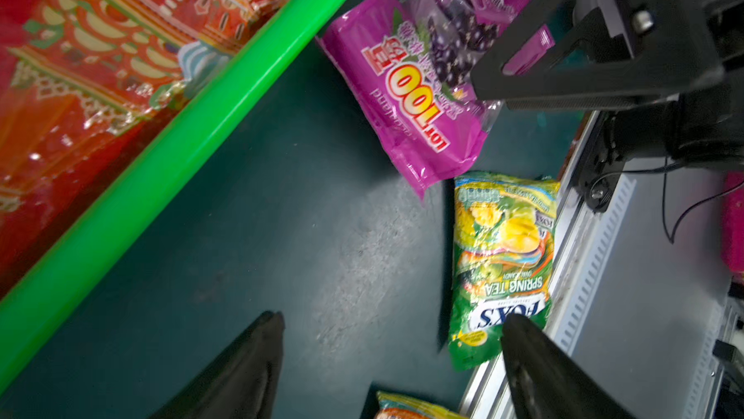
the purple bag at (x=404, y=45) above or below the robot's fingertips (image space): above
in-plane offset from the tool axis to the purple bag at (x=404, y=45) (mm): 7 right / 75 up
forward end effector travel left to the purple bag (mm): 136
